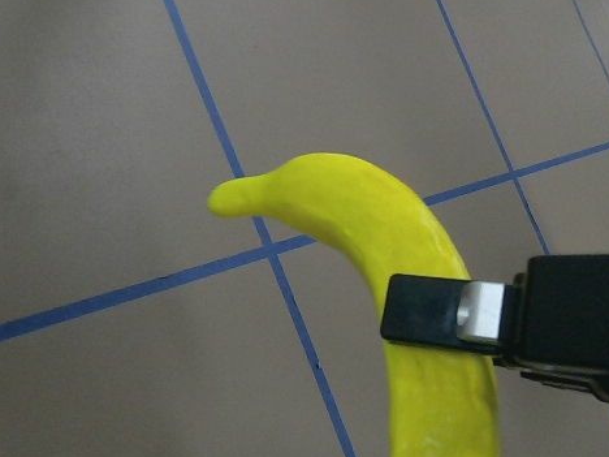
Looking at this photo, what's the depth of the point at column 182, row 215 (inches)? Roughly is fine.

Approx. 18 in.

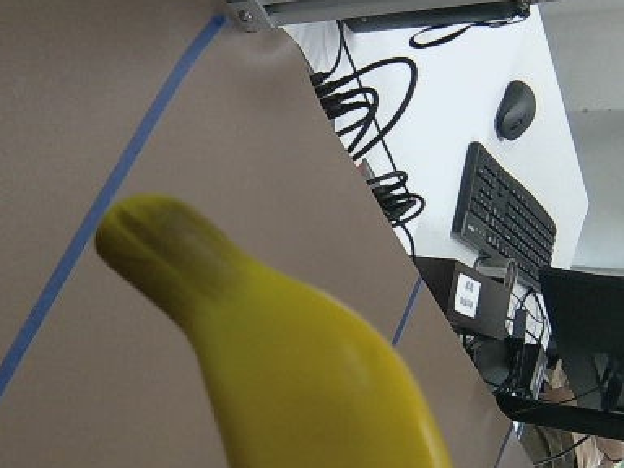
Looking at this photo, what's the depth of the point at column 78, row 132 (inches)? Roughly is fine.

Approx. 17 in.

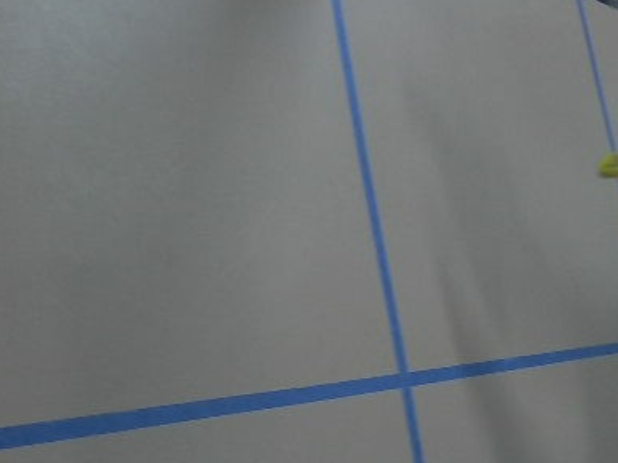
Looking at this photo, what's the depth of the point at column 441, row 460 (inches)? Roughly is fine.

Approx. 21 in.

